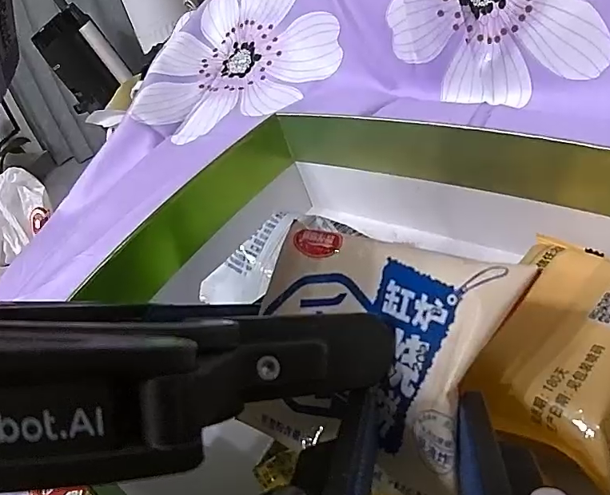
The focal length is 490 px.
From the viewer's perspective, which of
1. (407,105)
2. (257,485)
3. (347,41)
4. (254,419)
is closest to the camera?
(254,419)

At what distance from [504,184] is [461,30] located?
23.3 cm

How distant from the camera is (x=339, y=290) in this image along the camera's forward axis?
5.23 inches

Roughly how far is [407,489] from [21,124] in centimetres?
251.4

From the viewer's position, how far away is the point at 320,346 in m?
0.102

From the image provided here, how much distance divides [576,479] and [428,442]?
0.049 meters

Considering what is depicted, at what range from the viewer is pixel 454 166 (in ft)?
0.708

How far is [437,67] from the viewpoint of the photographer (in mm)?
410

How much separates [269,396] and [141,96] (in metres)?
0.486

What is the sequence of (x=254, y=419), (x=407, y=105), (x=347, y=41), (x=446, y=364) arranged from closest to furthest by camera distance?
(x=446, y=364) → (x=254, y=419) → (x=407, y=105) → (x=347, y=41)

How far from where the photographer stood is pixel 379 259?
0.126 meters

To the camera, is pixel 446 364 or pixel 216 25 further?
pixel 216 25

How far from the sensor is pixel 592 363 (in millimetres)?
118

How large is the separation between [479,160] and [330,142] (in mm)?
87

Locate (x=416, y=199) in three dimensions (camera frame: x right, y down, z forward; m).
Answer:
(0.056, -0.025, 0.246)

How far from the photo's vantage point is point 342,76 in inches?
18.82

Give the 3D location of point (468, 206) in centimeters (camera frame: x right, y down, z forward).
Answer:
(7.8, -2.0, 22.5)

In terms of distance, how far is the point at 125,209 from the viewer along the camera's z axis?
41.3cm

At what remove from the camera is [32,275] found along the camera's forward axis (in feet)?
1.338

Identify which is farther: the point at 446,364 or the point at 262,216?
the point at 262,216

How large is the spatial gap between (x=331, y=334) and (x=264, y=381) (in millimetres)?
20

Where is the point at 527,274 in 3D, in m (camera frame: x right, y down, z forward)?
(0.051, 0.006, 0.105)

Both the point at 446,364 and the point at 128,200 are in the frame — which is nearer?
the point at 446,364
